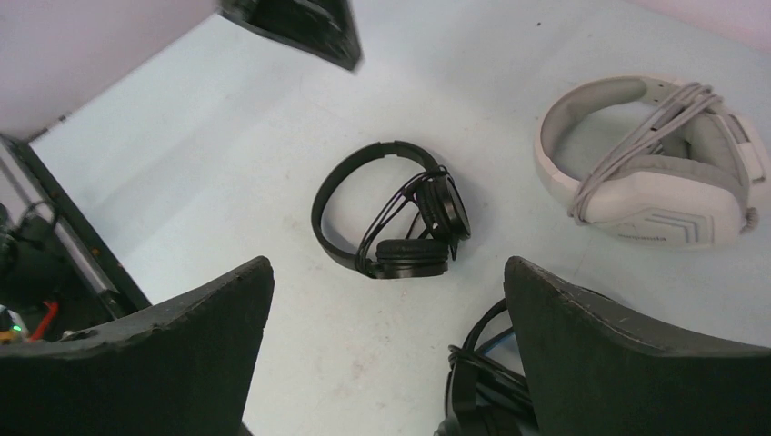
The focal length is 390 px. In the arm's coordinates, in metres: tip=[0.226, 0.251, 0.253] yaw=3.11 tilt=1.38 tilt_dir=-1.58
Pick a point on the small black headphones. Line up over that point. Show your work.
Small black headphones: pixel (410, 258)
Going straight down, the gripper lands at: (425, 360)
Offset right in the picture ~ -0.005 m
Offset up in the picture ~ 0.076 m
Picture right, in the arm's axes = (cos(yaw), sin(yaw)) = (cos(3.11), sin(3.11)) = (-1.000, 0.032)
Picture up, in the arm's axes = (-sin(yaw), cos(yaw)) = (-0.032, -1.000)
Move = offset right * picture right + offset up * picture up = -0.005 * (-1.000, 0.032) + 0.076 * (-0.032, -1.000) = (0.003, -0.076) m
Target = tip + move = (0.226, 0.251) + (0.003, -0.076) = (0.229, 0.175) m
Length of the move = sqrt(0.003**2 + (-0.076)**2) = 0.076 m
Already lined up (within 0.02 m)? 0.076 >= 0.02, so no
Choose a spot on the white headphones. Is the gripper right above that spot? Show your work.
White headphones: pixel (670, 191)
Going straight down, the gripper lands at: (425, 360)
Offset right in the picture ~ 0.207 m
Offset up in the picture ~ 0.110 m
Picture right, in the arm's axes = (cos(yaw), sin(yaw)) = (cos(3.11), sin(3.11)) = (-1.000, 0.032)
Picture up, in the arm's axes = (-sin(yaw), cos(yaw)) = (-0.032, -1.000)
Move = offset right * picture right + offset up * picture up = 0.207 * (-1.000, 0.032) + 0.110 * (-0.032, -1.000) = (-0.211, -0.103) m
Target = tip + move = (0.226, 0.251) + (-0.211, -0.103) = (0.015, 0.148) m
Length of the move = sqrt((-0.211)**2 + (-0.103)**2) = 0.235 m
Lined up (within 0.02 m)? 0.235 >= 0.02, so no
